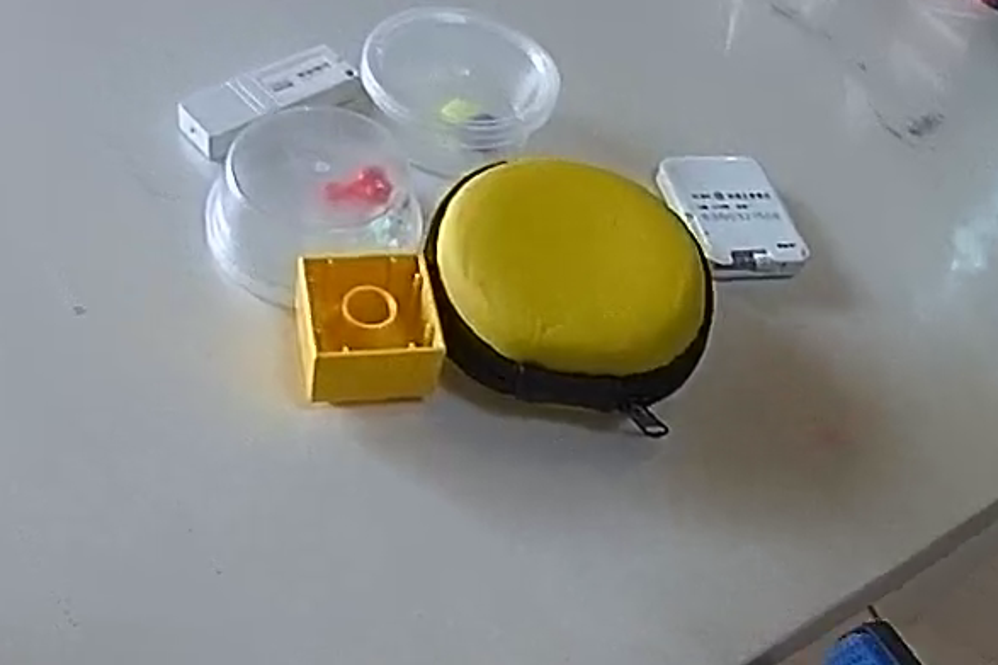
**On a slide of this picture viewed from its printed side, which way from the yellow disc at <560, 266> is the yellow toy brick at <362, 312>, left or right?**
left

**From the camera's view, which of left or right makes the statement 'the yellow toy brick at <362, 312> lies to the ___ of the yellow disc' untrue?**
right

